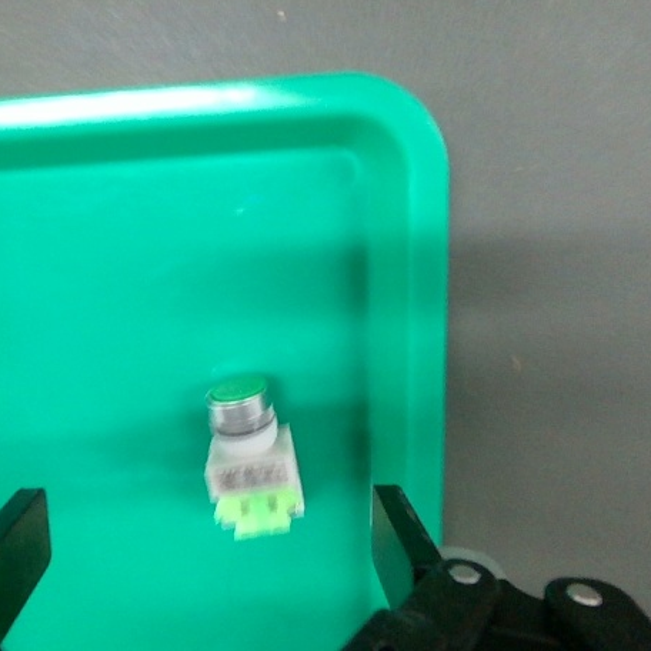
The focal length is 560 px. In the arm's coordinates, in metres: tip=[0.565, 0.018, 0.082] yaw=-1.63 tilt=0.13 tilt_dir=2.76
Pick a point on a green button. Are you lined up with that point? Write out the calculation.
Green button: at (250, 456)
Where the gripper would land: (229, 428)
Gap right in the image ≈ 0.009 m
Gap up in the image ≈ -0.013 m
Image right, in the arm's axes = (cos(yaw), sin(yaw)) = (cos(-1.63), sin(-1.63)) = (-0.059, -0.998)
Image up, in the arm's axes = (-sin(yaw), cos(yaw)) = (0.998, -0.059)
Move = gap right × image right + gap up × image up = 0.009 × (-0.059, -0.998) + (-0.013) × (0.998, -0.059) = (-0.014, -0.008) m
Target = tip + move = (0.565, 0.018) + (-0.014, -0.008) = (0.551, 0.010) m
Length of the move = √((-0.014)² + (-0.008)²) = 0.016 m
Lined up (within 0.02 m)? 0.016 < 0.02, so yes
